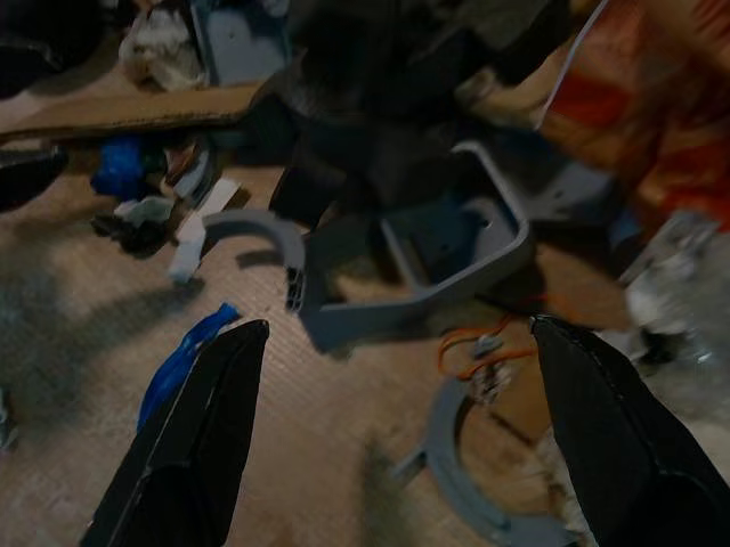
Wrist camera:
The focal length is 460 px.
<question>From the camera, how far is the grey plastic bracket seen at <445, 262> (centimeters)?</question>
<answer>The grey plastic bracket seen at <445, 262> sits about 20.2 centimeters away.</answer>
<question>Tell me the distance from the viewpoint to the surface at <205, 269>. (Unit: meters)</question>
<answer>The surface at <205, 269> sits about 0.223 meters away.</answer>
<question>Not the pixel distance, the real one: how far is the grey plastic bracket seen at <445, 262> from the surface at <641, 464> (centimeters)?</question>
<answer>Approximately 14.0 centimeters.</answer>
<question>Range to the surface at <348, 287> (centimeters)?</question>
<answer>That's 21.1 centimeters.</answer>
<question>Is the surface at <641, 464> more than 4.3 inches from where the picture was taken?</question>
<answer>no</answer>
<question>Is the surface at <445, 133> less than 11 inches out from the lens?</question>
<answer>yes</answer>
